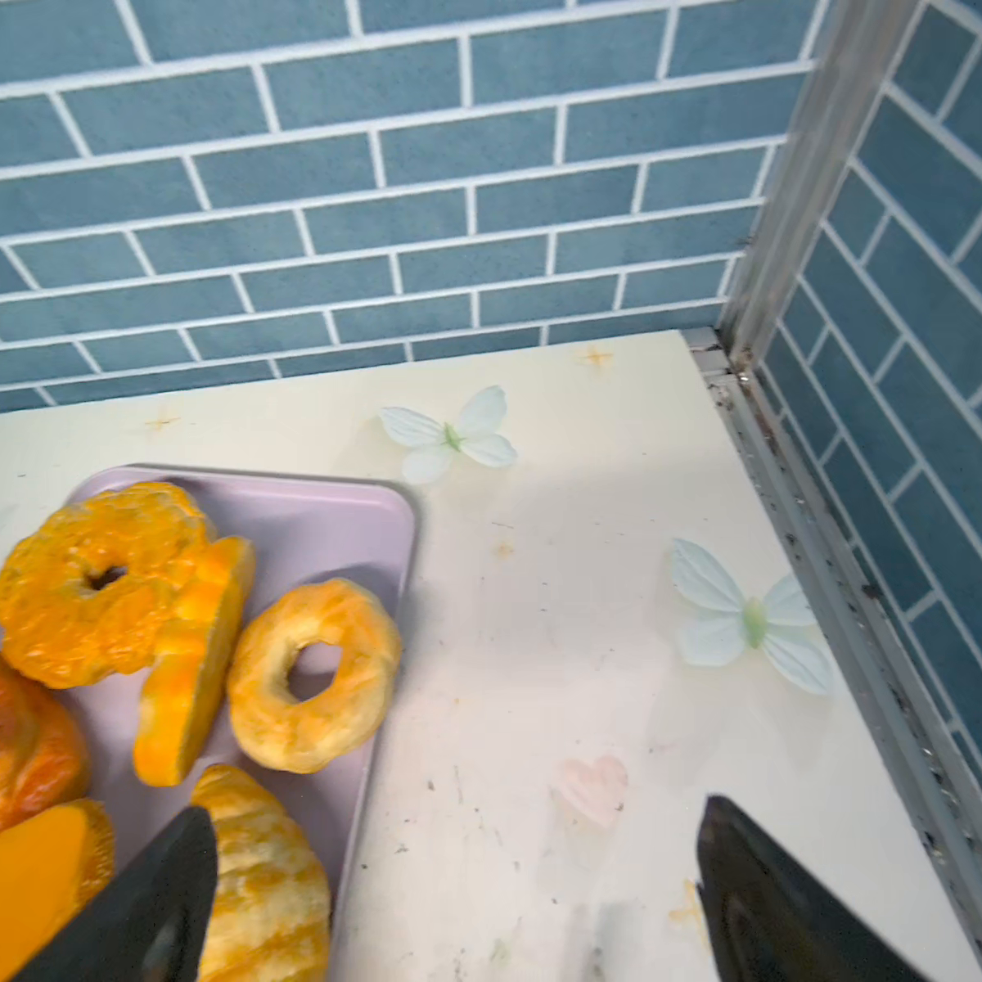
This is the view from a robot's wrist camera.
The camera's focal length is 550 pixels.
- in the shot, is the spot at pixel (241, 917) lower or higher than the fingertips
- Lower
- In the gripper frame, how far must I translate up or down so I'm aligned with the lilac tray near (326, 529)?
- Down by 103 mm
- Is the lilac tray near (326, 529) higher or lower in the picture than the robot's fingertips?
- Higher
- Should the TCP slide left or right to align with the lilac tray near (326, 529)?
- Left
